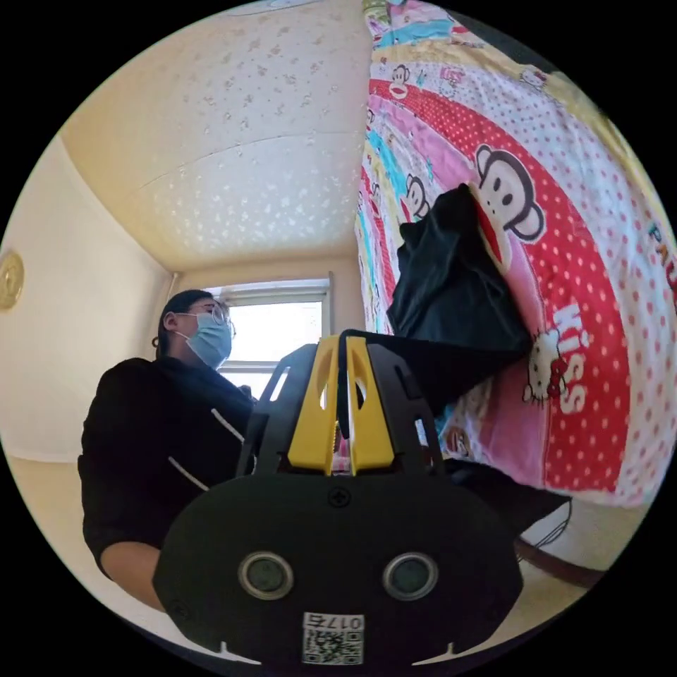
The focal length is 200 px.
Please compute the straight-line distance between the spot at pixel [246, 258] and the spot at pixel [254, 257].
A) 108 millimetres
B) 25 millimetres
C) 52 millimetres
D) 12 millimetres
A)
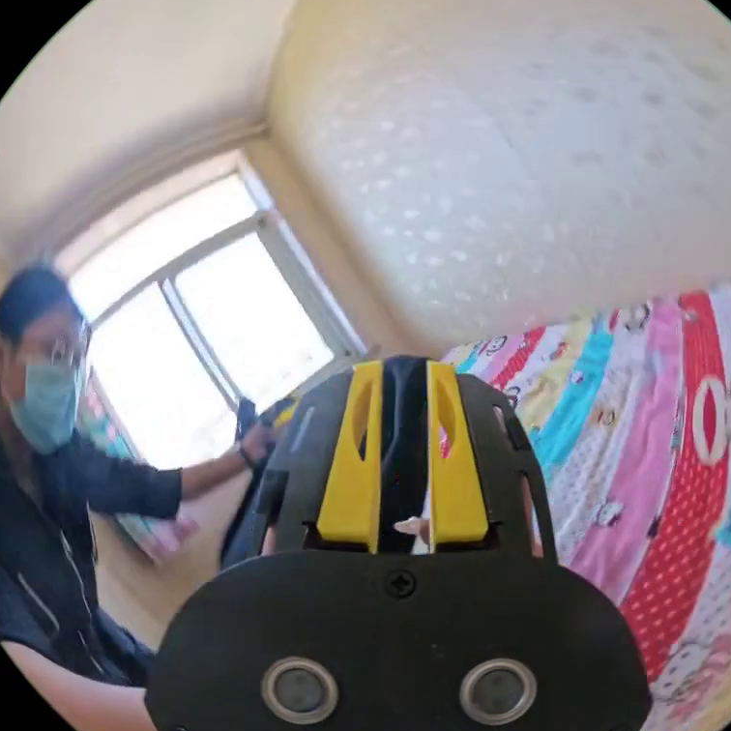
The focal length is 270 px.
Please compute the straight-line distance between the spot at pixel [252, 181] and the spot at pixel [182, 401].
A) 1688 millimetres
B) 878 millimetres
A)
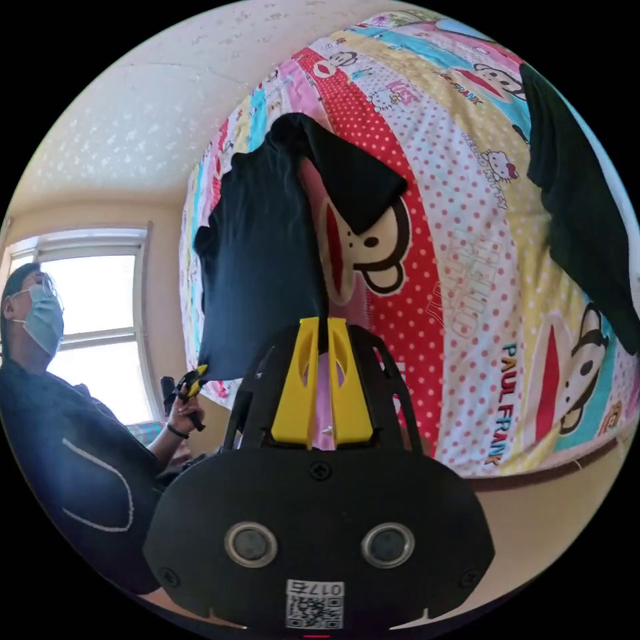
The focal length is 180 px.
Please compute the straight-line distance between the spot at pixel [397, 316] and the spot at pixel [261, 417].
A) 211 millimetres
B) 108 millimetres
A)
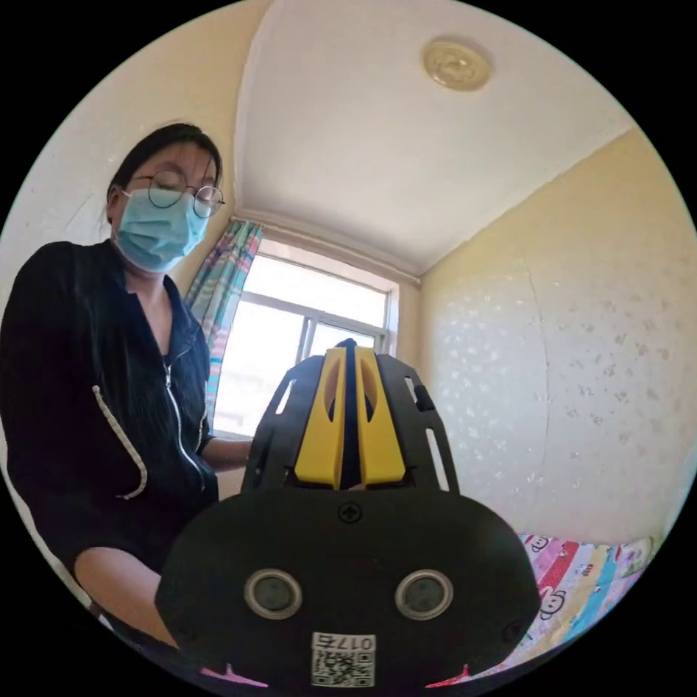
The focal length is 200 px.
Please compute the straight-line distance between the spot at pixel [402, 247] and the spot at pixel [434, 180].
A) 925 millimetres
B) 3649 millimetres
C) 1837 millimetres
A)
